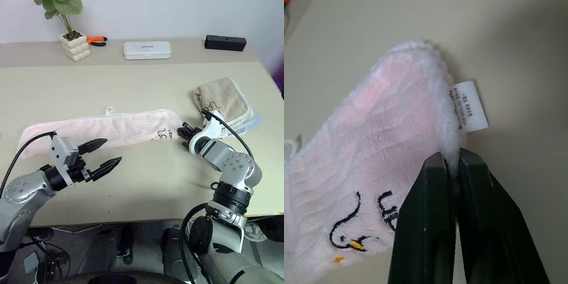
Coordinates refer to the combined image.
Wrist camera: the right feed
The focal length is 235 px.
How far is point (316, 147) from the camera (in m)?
0.170
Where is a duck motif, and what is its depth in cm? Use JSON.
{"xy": [367, 222], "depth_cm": 12.1}
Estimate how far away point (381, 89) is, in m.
0.130
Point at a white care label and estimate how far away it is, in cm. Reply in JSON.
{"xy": [468, 113], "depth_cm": 10.8}
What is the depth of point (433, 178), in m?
0.071
